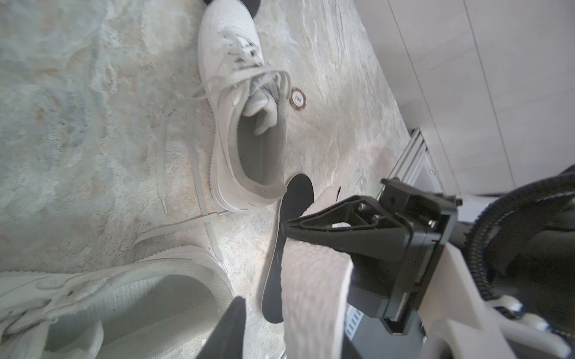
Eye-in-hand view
the chip seen at (298, 99) alignment move from the tool axis (inches):
right: 1.5, up: 2.3
axial distance tip to the chip seen at (298, 99) (inches):
13.7
